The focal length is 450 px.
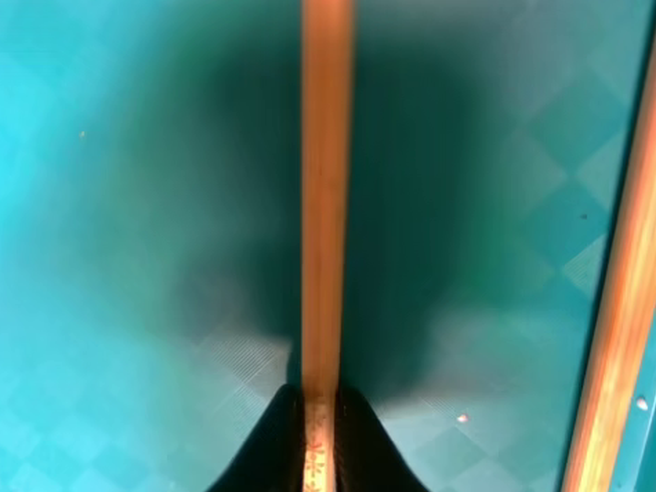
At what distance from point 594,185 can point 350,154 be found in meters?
0.041

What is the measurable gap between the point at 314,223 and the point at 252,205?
0.040ft

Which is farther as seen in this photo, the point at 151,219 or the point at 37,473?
the point at 37,473

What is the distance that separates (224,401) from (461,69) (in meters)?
0.081

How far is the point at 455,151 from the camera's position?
7.6 centimetres

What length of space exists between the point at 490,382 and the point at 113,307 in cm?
7.9

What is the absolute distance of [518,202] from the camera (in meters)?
0.078

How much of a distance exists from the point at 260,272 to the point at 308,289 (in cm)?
1.0

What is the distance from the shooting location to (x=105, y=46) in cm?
7.6

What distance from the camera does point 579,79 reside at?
2.76 inches

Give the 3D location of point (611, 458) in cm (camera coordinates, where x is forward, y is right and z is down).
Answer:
(9.1, 5.7, 4.3)

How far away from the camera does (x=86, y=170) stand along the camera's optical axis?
0.084 m

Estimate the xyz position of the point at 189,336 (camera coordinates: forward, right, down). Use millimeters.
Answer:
(94, -29, 19)

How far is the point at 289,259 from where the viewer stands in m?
0.086

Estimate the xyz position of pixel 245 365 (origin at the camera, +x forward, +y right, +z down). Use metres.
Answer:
(0.095, -0.018, 0.025)

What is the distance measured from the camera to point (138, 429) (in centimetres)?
10.4

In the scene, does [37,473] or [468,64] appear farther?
[37,473]

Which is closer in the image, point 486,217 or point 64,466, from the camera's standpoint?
point 486,217

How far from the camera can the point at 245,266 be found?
8.7 centimetres

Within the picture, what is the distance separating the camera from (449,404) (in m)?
0.093

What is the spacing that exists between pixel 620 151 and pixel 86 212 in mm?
96
